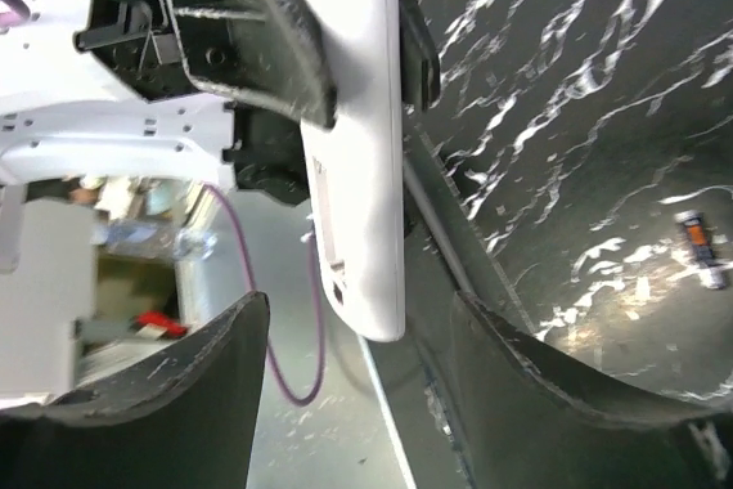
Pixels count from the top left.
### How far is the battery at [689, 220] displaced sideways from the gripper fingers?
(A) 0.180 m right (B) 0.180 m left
A

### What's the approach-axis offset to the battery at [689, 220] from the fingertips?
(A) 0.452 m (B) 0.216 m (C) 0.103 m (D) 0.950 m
C

